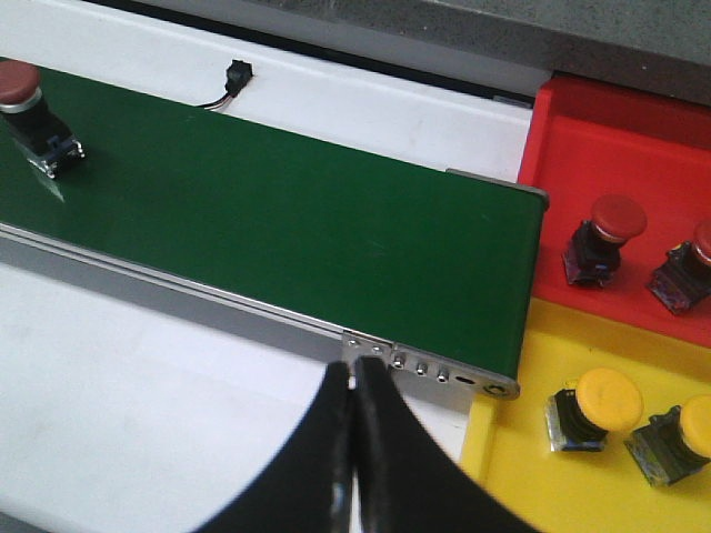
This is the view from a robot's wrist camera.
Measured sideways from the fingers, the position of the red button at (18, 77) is 8.7 in left.
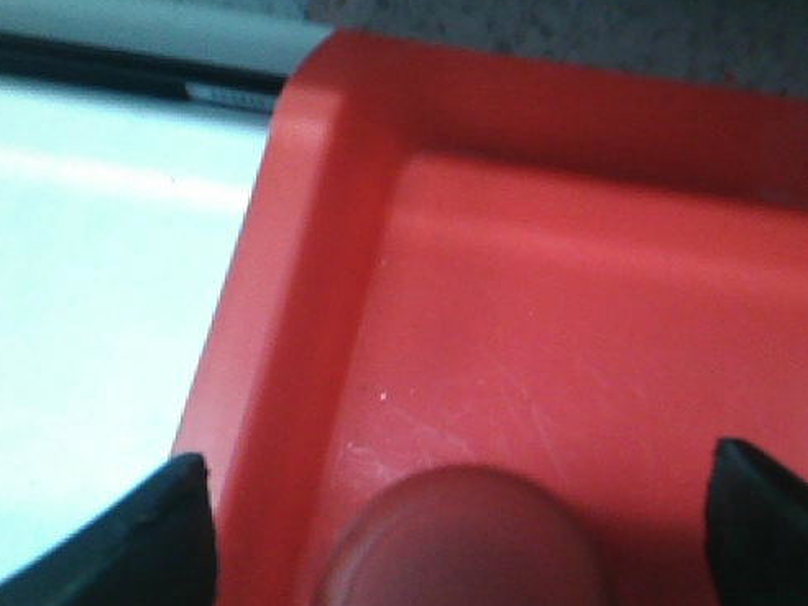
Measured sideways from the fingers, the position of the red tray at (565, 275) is 0.9 in right.
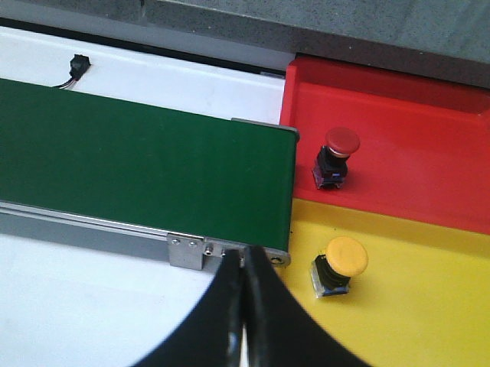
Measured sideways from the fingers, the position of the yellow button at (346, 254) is 3.5 in right.
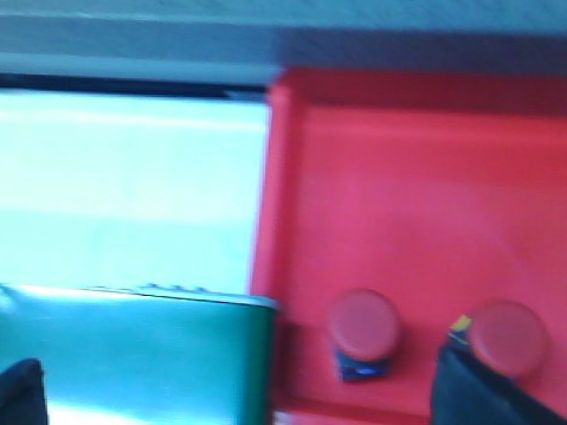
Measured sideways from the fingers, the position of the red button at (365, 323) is 2.4 in right.
